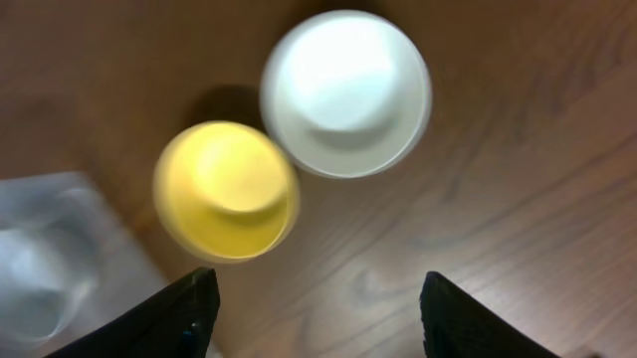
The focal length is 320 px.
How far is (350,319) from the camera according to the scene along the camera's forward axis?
1.055 feet

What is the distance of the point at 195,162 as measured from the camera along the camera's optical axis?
0.305 meters

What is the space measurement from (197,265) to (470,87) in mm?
308

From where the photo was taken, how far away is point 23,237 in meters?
0.360

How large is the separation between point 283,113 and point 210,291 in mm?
206

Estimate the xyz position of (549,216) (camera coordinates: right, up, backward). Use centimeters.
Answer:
(20.0, -3.3, -27.3)

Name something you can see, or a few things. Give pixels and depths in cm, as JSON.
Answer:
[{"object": "yellow bowl", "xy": [227, 188], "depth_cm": 31.1}]

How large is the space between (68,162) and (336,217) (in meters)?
0.285

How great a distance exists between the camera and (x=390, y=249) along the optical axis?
0.986 feet

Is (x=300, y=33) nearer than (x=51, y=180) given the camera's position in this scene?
Yes

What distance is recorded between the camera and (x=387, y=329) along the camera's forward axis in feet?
1.042

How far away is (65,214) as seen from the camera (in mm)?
341

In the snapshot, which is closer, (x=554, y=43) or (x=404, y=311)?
(x=554, y=43)

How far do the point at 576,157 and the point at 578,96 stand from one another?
1.91 inches

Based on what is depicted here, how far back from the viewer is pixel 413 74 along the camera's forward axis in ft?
0.869

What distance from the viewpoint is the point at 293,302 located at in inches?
12.90

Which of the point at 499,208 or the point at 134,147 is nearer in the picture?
the point at 499,208

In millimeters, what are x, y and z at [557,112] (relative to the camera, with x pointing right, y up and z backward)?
(194, 52, -256)
